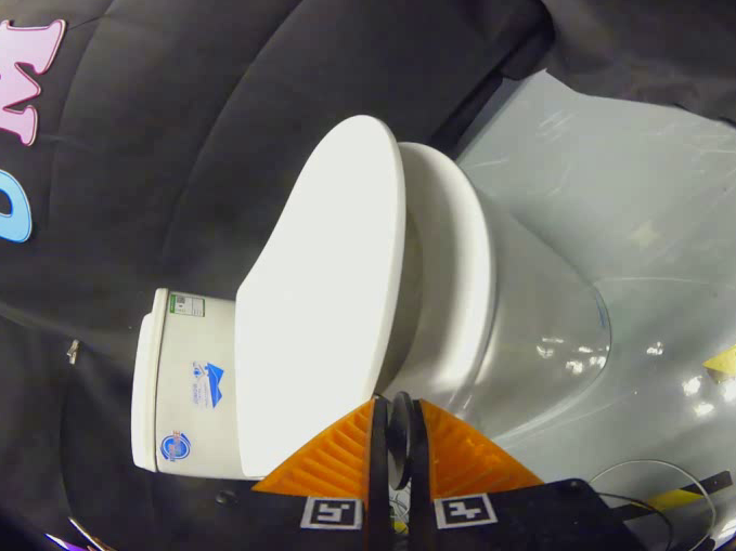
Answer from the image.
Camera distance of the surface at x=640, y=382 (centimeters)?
~46.7 centimeters.
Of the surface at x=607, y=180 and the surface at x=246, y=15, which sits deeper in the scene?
The surface at x=607, y=180.
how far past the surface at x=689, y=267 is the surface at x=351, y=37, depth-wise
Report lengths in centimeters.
~12.8 centimeters.
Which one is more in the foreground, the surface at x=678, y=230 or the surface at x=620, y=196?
The surface at x=678, y=230.
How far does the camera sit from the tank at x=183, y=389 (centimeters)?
~46.5 centimeters.
